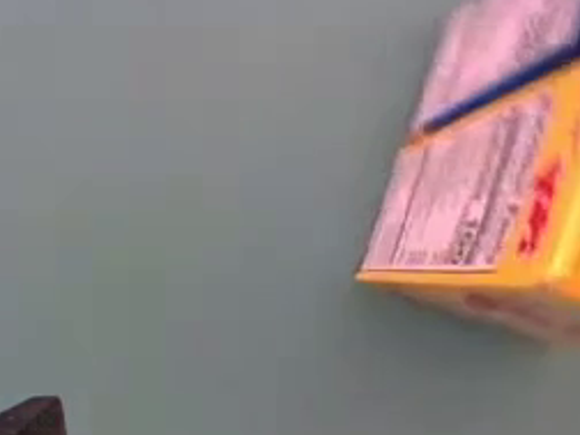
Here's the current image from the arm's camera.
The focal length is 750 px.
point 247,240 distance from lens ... 23.1 cm
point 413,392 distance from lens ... 23.6 cm
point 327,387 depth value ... 23.2 cm
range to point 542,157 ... 13.3 cm
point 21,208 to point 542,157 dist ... 15.3 cm
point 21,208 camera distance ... 22.2 cm
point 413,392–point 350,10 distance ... 12.2 cm
